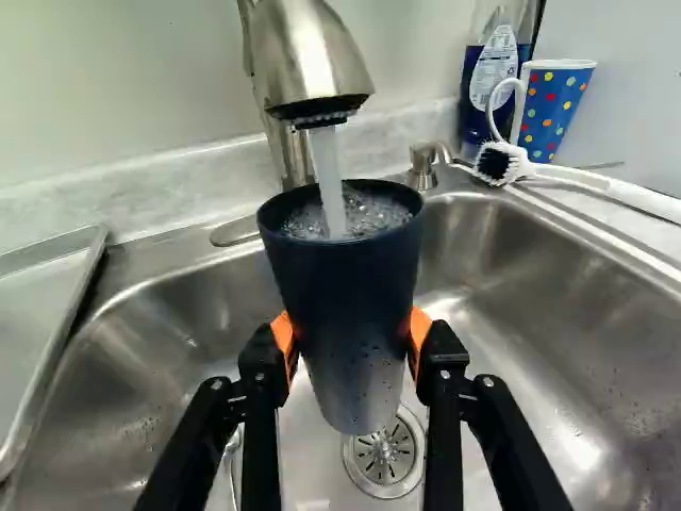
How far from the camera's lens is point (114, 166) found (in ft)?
1.070

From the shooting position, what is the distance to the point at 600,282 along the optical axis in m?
0.274

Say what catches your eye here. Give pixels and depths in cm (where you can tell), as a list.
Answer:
- faucet (309, 54): 9.5 cm
- cup (347, 318)

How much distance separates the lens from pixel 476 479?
269 mm

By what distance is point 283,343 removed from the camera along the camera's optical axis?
144 mm

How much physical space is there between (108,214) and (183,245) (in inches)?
4.66

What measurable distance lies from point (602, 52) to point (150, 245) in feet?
2.152

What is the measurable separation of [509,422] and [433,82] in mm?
497

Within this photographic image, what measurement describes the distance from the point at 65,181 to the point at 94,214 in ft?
0.157

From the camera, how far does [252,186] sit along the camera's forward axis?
1.295 ft

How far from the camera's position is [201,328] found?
340 millimetres

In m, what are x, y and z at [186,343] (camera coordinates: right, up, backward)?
(-0.215, -0.101, -0.335)

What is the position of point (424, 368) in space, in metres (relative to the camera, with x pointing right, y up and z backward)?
(0.038, -0.053, -0.131)

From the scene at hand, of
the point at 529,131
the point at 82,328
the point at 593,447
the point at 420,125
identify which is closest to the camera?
the point at 82,328

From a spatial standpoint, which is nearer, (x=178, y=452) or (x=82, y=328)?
(x=178, y=452)

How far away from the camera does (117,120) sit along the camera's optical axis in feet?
1.009

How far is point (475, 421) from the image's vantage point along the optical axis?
11.4 centimetres

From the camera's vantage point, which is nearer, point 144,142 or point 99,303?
point 99,303
